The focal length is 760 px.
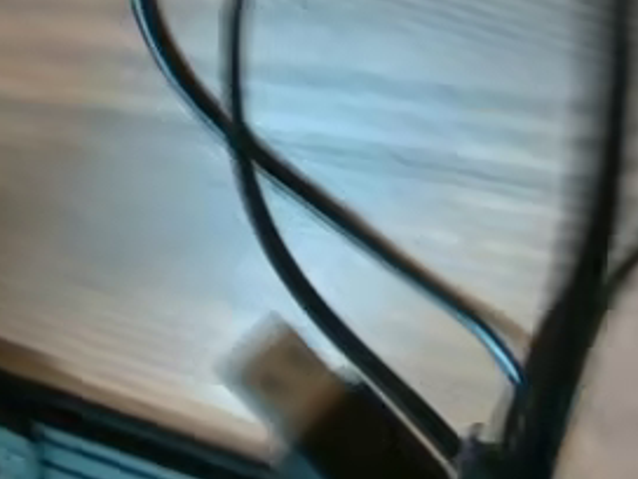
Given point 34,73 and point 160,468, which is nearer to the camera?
point 34,73

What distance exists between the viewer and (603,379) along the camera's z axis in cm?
25.3

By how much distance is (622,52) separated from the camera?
0.181 metres

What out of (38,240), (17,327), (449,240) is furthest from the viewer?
(17,327)

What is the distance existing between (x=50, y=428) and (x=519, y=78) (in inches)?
9.14

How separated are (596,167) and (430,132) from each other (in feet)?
0.140

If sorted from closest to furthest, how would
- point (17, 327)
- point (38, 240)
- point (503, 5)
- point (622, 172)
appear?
point (503, 5), point (622, 172), point (38, 240), point (17, 327)

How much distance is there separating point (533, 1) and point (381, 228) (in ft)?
0.260

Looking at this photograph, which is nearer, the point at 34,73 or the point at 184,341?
the point at 34,73

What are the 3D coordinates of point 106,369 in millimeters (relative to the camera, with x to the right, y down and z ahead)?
(-87, 53, 306)

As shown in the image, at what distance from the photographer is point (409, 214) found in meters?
0.224

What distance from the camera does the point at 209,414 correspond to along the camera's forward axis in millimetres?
310

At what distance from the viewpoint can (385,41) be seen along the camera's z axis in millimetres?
190

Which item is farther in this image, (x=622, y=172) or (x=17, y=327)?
(x=17, y=327)

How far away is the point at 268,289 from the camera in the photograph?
0.841 feet

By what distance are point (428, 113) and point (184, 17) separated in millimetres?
68

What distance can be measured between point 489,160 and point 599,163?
0.027 m

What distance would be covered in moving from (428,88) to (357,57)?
20 millimetres

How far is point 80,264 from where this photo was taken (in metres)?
0.266

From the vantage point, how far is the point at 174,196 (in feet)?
0.776

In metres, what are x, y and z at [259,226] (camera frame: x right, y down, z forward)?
(-0.019, -0.004, 0.238)

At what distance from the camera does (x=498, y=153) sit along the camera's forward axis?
0.675ft

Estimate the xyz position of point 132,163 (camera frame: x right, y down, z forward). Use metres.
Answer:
(-0.058, -0.024, 0.231)
